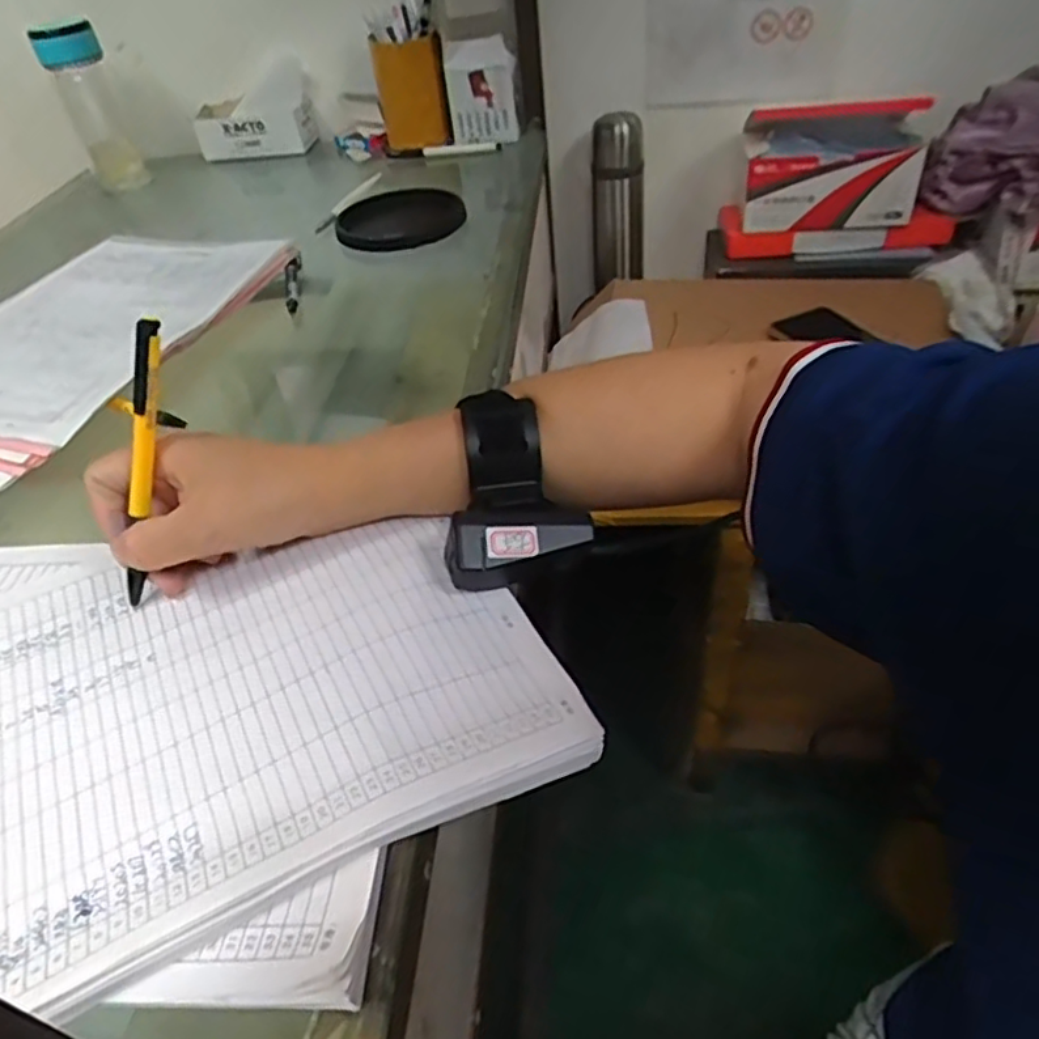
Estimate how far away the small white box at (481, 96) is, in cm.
83.6
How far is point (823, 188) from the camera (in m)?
0.858
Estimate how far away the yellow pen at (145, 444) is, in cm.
34.5
